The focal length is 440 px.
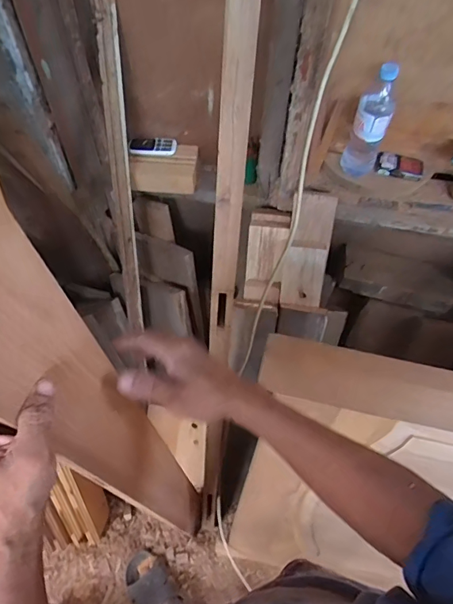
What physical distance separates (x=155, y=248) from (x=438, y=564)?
3.144 feet

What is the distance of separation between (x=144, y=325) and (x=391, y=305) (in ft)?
2.168

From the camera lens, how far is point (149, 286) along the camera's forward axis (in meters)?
1.185

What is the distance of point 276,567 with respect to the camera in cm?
115.5

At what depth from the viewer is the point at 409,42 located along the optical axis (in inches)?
30.48

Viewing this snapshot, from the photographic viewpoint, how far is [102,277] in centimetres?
126.0

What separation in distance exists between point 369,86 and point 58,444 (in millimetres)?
799

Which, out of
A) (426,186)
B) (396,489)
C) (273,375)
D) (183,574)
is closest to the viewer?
(396,489)

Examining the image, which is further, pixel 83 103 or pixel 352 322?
pixel 352 322

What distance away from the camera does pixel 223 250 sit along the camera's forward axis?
646mm

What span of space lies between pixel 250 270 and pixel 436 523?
717 millimetres

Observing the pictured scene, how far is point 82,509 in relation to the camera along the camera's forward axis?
3.715 ft

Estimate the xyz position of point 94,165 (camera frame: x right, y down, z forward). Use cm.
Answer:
(-31.1, -32.1, 104.3)

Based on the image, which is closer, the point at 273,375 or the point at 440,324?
the point at 273,375

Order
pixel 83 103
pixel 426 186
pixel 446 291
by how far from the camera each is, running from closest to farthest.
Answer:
1. pixel 83 103
2. pixel 426 186
3. pixel 446 291

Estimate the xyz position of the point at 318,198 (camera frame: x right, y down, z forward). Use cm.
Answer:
(18.9, -21.4, 91.3)

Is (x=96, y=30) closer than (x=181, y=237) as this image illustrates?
Yes

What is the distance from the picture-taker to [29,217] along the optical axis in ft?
3.515

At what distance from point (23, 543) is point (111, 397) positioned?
0.179m

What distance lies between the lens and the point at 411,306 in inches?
45.56

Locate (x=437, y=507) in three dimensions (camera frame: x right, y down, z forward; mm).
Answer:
(185, 180, 387)

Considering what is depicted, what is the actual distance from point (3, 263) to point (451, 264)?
1.055m

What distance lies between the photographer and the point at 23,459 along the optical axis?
318mm
